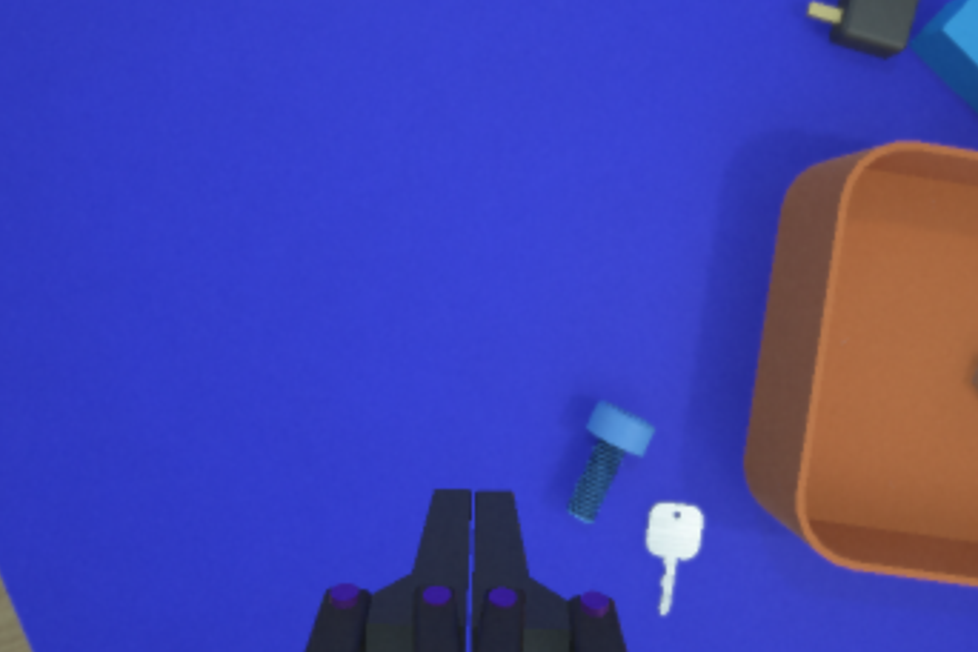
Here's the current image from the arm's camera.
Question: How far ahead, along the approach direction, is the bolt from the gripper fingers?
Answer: ~201 millimetres

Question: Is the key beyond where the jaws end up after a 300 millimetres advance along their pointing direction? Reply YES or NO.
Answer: NO

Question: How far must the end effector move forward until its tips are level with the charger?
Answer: ~260 millimetres

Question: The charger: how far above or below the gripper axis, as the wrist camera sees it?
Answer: up: 123 millimetres

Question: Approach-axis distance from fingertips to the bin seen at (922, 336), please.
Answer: ~239 millimetres

